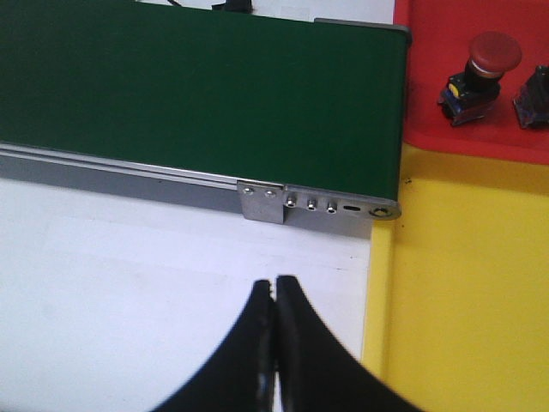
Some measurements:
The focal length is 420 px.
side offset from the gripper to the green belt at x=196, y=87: Left: 6.2cm.
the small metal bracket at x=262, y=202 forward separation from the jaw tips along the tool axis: 19.0cm.
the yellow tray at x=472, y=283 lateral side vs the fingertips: Right.
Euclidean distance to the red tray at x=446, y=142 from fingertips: 26.9cm.
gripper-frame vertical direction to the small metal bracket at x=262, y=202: Down.
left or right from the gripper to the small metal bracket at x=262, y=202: Left.
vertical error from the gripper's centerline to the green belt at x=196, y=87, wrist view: Up: 3.6cm.
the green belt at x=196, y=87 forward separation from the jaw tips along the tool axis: 23.1cm.
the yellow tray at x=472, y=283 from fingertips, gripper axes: Right: 14.7cm, then down: 10.4cm, then forward: 18.1cm.
